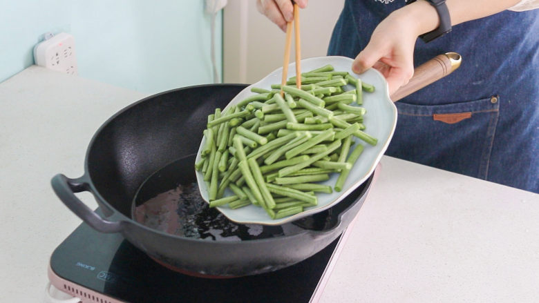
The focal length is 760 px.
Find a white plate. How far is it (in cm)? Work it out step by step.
Location: (365, 162)
Edges: (231, 220), (387, 89)
Span in the image = √((387 - 231)² + (220 - 89)²) = 204 px
Actual span ≈ 23.4 cm
Distance = focal length · actual span / span in the image = 760 · 23.4 / 204 = 87.2 cm
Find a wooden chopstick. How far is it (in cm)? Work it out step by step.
Location: (288, 50)
Edges: (282, 95), (295, 3)
Span in the image = √((295 - 282)² + (95 - 3)²) = 93 px
Actual span ≈ 11.3 cm
Distance = focal length · actual span / span in the image = 760 · 11.3 / 93 = 92.3 cm
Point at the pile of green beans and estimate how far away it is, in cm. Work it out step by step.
Location: (286, 142)
Edges: (210, 186), (373, 90)
Span in the image = √((373 - 210)² + (186 - 90)²) = 189 px
Actual span ≈ 22.0 cm
Distance = focal length · actual span / span in the image = 760 · 22.0 / 189 = 88.5 cm
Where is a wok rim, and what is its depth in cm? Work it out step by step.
Location: (197, 241)
Edges: (85, 154), (340, 226)
Span in the image = √((340 - 85)² + (226 - 154)²) = 265 px
Actual span ≈ 26.5 cm
Distance = focal length · actual span / span in the image = 760 · 26.5 / 265 = 76.0 cm
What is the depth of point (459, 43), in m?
1.157
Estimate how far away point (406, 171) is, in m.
1.049
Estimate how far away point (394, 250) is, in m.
0.914
